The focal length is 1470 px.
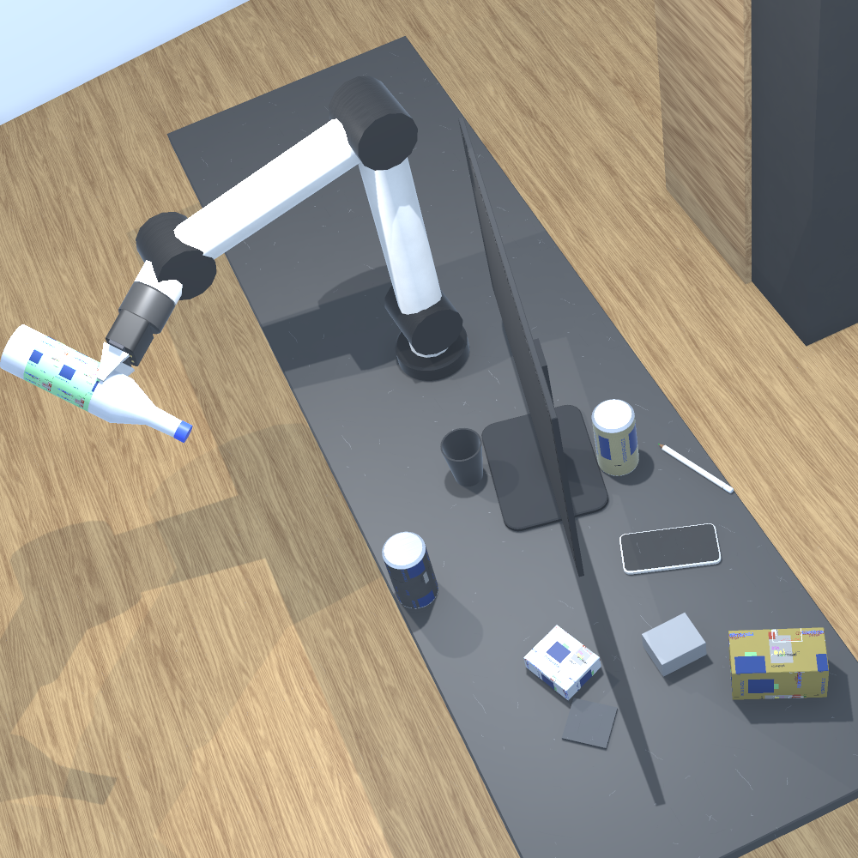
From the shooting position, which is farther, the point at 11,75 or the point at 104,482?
the point at 11,75

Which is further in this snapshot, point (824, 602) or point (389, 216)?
point (824, 602)

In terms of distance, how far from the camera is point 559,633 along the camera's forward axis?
215.6 centimetres

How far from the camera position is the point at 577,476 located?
2347 millimetres

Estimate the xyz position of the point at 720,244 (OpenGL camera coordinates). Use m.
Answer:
(0.695, 0.441, -3.507)

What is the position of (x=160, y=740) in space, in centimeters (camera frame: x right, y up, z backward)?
(-54.8, -63.5, -299.2)

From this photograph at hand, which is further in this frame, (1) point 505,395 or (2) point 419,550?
(1) point 505,395

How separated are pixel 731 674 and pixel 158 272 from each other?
1043mm

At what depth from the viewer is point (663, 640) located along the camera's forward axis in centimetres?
211.4

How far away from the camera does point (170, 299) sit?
7.492ft

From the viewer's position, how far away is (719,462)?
3.17 metres

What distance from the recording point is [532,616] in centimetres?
221.7

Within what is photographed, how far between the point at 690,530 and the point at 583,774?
16.77 inches

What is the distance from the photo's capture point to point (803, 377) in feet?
10.74

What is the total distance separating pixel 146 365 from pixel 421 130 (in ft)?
3.53

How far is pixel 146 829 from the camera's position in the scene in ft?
9.44

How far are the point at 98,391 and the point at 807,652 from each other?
1.10m
